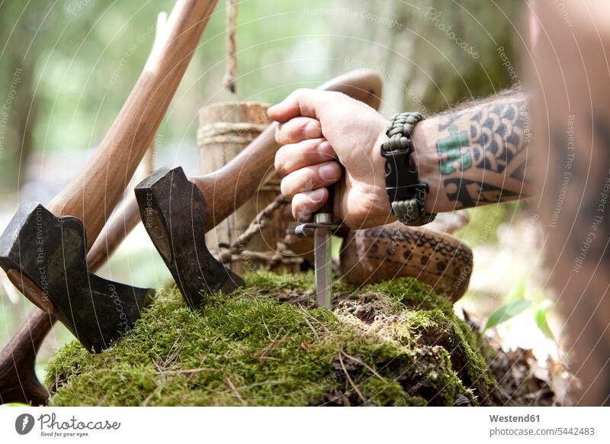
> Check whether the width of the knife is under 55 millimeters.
Yep
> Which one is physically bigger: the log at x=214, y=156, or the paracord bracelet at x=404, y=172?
The log
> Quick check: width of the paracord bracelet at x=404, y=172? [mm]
28 millimeters
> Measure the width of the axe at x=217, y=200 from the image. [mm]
130 millimeters
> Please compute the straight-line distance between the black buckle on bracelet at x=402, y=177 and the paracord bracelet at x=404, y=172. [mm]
6 millimeters
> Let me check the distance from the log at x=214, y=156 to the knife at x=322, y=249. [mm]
293 millimeters
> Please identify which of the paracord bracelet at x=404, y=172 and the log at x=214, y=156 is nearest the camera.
The paracord bracelet
